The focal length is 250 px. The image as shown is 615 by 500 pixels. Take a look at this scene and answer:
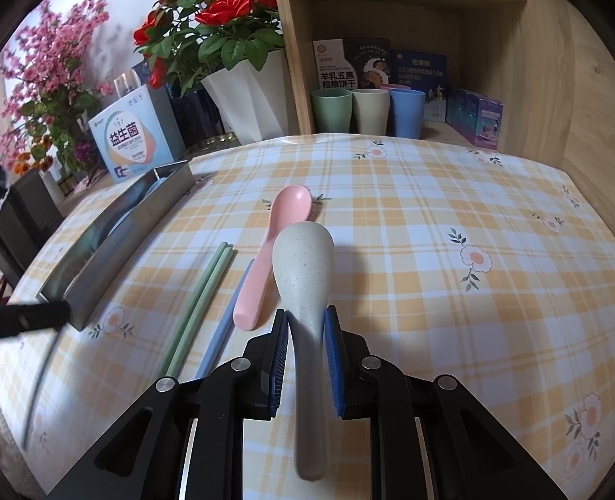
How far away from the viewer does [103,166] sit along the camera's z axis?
2.440 ft

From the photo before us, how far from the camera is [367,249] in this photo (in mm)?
195

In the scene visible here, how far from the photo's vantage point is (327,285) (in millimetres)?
128

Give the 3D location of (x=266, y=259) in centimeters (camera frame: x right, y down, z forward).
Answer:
(-3.0, 0.7, 17.7)

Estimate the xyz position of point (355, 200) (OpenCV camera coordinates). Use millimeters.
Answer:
(50, -52, 250)

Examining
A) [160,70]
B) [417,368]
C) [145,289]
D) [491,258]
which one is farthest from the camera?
[160,70]

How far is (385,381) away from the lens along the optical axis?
66 millimetres

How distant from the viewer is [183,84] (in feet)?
1.06

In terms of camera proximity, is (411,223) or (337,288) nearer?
(337,288)

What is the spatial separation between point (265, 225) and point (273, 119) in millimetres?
254

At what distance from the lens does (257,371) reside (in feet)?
0.25

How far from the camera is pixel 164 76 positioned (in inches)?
12.08

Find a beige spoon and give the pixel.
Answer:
(305, 269)

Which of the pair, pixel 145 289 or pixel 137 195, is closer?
pixel 145 289

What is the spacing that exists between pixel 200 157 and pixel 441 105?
0.62 metres

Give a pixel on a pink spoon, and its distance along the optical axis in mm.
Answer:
[257,279], 163 mm

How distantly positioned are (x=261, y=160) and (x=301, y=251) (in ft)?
0.88

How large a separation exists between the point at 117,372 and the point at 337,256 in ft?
0.67

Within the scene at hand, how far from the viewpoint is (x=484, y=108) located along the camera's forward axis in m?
0.35
